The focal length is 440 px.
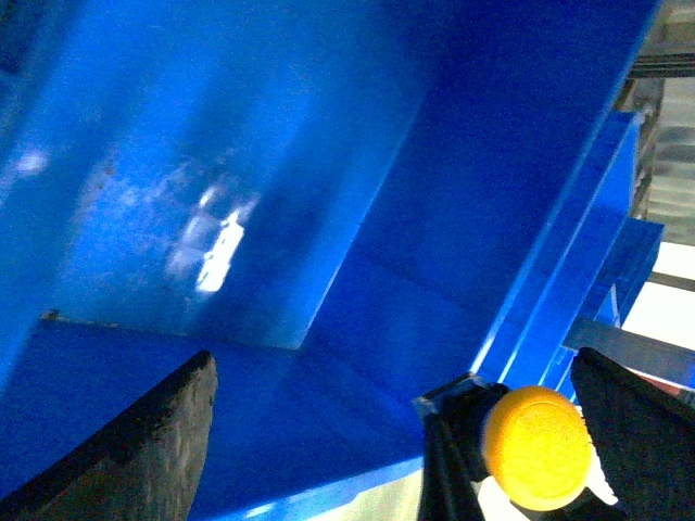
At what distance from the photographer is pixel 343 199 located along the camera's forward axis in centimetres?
41.6

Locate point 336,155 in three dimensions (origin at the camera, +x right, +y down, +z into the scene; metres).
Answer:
(-0.009, -0.099, 0.390)

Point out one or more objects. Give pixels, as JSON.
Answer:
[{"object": "held yellow button", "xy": [536, 445]}]

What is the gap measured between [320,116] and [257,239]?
4.54 inches

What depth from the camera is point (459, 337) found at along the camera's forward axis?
354 mm

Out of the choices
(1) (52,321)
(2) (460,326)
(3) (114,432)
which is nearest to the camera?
(3) (114,432)

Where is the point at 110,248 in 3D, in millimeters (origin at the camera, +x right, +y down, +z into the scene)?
(-148, -11, 271)

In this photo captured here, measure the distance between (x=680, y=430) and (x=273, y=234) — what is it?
321 mm

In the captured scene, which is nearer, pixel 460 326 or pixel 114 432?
pixel 114 432

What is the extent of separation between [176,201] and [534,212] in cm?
27.4

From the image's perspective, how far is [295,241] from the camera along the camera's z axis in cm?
38.8

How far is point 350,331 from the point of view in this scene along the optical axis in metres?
0.417

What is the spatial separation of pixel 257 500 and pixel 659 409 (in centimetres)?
16.9

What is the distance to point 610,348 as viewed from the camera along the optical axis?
80.4 cm

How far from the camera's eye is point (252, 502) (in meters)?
0.190

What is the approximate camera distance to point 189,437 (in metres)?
0.086

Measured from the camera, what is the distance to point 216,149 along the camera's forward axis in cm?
30.5

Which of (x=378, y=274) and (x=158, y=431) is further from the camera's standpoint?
(x=378, y=274)
